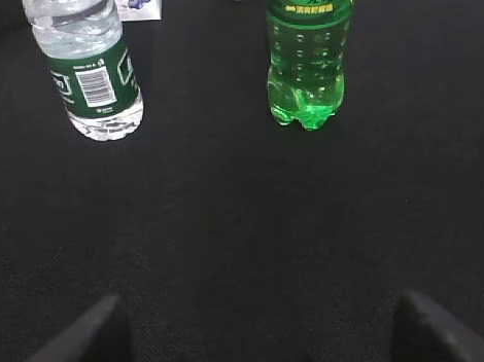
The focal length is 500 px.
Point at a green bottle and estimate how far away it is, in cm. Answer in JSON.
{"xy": [309, 61], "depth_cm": 37.0}
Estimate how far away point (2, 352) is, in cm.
29.8
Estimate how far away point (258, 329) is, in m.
0.310
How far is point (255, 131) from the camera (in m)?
0.419
